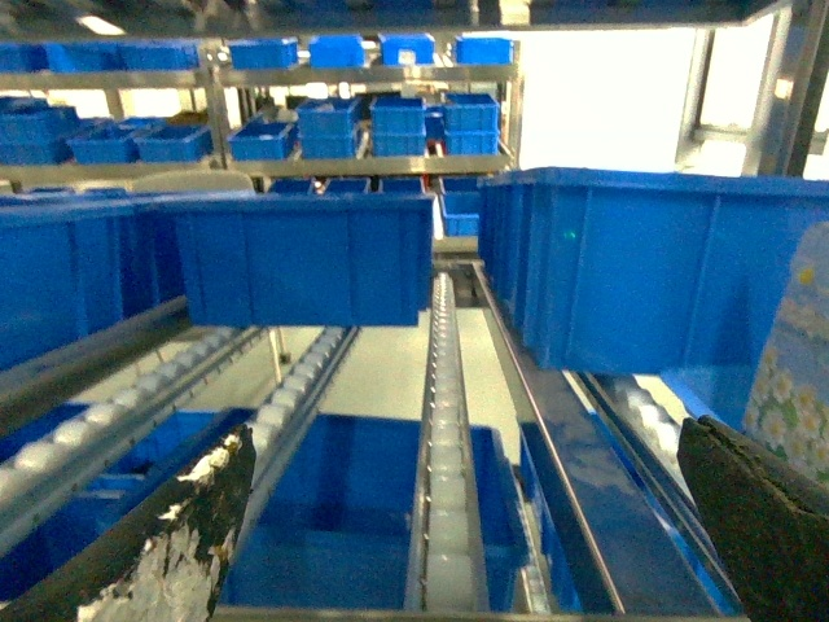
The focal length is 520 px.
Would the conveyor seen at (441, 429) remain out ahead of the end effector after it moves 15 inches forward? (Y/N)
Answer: N
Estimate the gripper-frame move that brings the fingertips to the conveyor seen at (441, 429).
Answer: 0.2 inches to the right; 8.4 inches down; 9.3 inches forward
